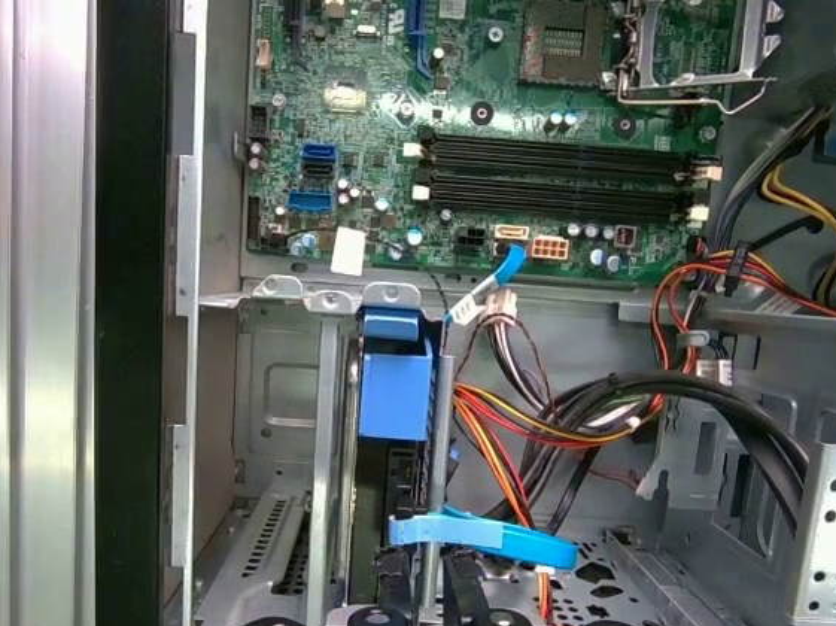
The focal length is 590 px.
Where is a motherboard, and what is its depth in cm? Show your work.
Pixel: (447, 130)
Endpoints: (245, 142), (716, 142)
Size in pixels = 716 - 245 = 471 px
True size: about 24.9 cm
Depth = focal length * true size / size in pixels = 590 * 24.9 / 471 = 31.2 cm
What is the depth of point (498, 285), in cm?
27.2
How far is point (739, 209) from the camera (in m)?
0.30
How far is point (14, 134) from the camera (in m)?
0.33
